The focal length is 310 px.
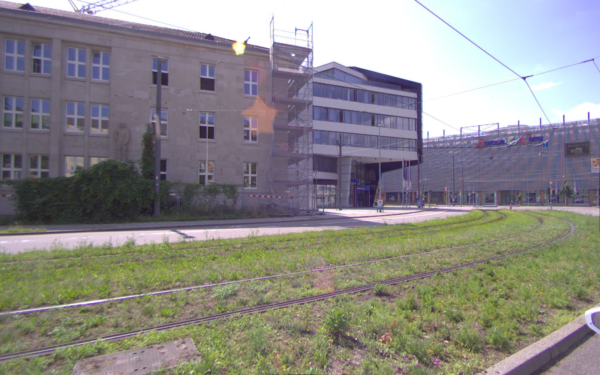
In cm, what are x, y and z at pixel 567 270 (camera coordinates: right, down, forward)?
(494, 145, 574)

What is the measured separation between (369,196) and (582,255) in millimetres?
54196

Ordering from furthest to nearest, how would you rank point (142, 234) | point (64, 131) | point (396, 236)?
point (64, 131)
point (142, 234)
point (396, 236)

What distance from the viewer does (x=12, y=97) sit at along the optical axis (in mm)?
19484

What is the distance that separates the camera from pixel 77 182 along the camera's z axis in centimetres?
1559

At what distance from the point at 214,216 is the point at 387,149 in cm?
4150

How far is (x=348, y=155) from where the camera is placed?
169ft

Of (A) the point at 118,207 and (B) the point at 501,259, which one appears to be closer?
(B) the point at 501,259

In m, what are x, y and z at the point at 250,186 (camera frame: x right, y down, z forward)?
(-4.01, -0.24, 23.96)

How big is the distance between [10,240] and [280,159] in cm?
1689

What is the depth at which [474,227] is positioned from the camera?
14.6 m

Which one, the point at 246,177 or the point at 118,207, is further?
the point at 246,177

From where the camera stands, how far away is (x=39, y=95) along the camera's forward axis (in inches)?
780

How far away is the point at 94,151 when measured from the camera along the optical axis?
68.0 ft

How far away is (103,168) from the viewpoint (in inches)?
620

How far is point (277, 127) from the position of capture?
23.5 meters

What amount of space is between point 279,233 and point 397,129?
4834 centimetres

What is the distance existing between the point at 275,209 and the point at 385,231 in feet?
36.4

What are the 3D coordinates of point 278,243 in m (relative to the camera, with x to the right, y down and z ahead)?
(-0.72, 1.56, 9.20)

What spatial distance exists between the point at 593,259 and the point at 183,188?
731 inches

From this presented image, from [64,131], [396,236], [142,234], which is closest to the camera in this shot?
[396,236]

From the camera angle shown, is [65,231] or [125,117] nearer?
[65,231]

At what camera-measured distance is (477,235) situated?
11.7 metres
